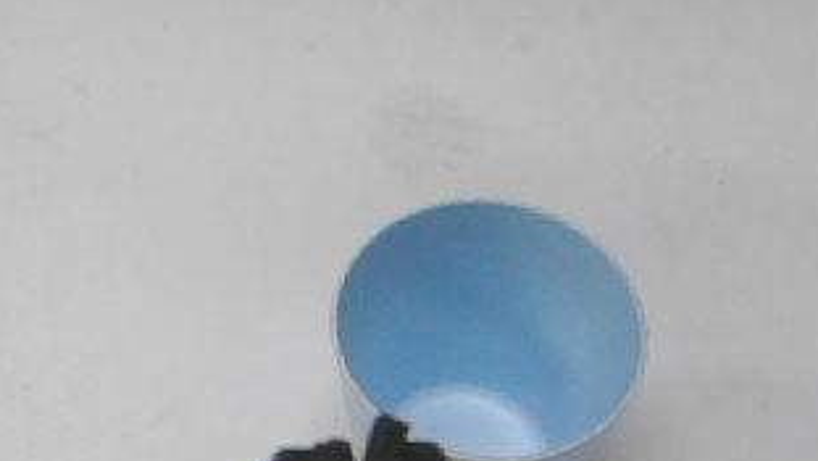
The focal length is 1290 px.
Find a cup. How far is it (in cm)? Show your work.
Position in the image: (490, 327)
Edge pixels: (354, 264), (607, 425)
Apparent span = sqrt((607 - 354)^2 + (425 - 264)^2) = 300 px
Physical span ≈ 7.8 cm
Depth = focal length * physical span / apparent span = 1290 * 7.8 / 300 = 33.5 cm
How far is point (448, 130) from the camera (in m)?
0.452
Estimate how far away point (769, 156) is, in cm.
44.8
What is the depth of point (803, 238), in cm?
42.7
